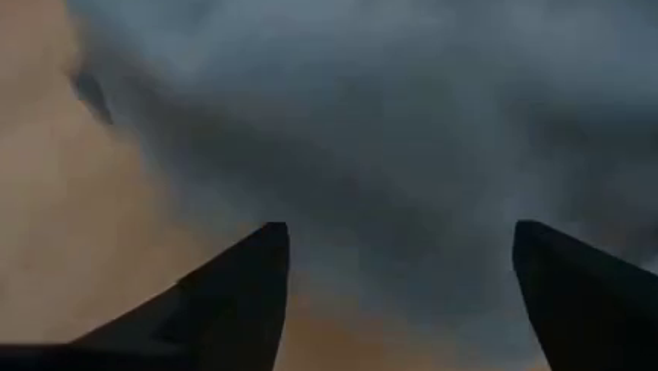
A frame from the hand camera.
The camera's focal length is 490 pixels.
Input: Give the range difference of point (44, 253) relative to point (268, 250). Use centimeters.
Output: 21.1 centimeters
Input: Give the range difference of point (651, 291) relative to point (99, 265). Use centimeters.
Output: -23.3 centimeters
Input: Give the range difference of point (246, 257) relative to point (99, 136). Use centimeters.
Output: -24.7 centimeters
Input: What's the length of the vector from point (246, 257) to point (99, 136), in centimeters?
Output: 28.6 centimeters
